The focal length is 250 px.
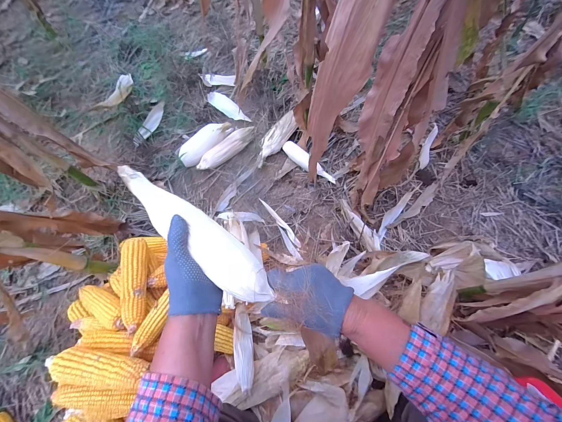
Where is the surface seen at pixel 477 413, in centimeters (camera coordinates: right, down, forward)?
(19.4, 20.0, 24.8)

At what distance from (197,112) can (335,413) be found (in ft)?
3.54

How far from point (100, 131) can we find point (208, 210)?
0.64 meters

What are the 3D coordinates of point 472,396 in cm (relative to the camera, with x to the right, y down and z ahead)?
(19.3, 18.7, 25.3)

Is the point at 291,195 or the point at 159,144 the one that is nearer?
the point at 291,195

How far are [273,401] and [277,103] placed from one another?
1.05 metres

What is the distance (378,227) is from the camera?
842mm

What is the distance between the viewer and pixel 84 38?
49.96 inches

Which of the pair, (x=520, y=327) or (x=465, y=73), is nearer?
(x=520, y=327)

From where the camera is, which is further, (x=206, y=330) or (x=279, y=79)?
(x=279, y=79)

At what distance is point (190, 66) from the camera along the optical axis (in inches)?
44.31

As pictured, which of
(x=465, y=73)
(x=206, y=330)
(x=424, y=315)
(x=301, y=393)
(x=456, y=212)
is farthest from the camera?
(x=465, y=73)

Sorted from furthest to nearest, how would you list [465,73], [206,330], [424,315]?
[465,73] → [424,315] → [206,330]

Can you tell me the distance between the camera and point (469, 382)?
0.26 meters

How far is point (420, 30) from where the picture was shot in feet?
1.20

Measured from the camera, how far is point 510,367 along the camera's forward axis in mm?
563

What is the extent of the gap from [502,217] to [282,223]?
0.74m

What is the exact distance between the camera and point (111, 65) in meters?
1.21

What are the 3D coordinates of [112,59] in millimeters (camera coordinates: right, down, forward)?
(-823, -741, 1225)

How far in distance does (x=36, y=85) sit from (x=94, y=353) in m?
1.26

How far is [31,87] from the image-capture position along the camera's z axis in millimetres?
1093

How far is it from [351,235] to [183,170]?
0.68m

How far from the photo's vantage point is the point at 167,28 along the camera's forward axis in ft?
4.28
